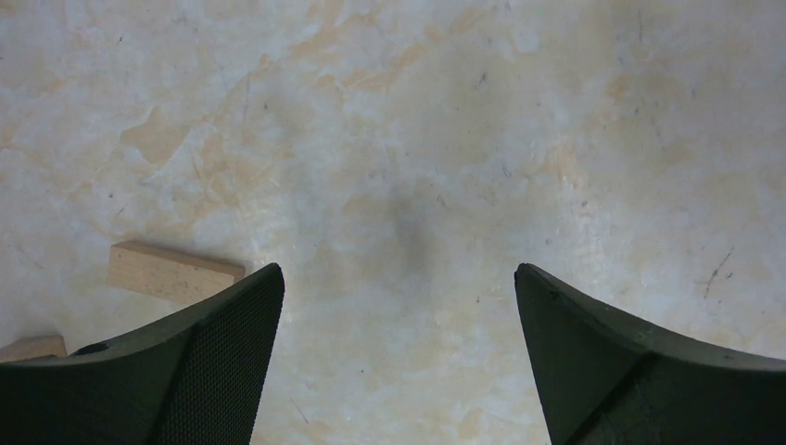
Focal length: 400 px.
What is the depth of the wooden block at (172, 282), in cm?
23.3
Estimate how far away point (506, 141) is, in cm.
22.4
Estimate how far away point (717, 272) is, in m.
0.228
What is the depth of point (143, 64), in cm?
22.6
